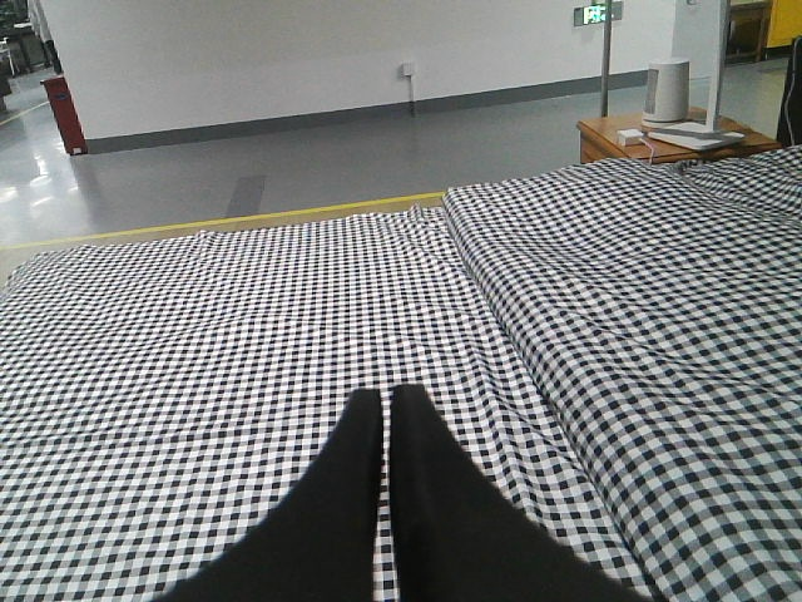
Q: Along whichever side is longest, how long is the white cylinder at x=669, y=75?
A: Around 0.2m, longest side.
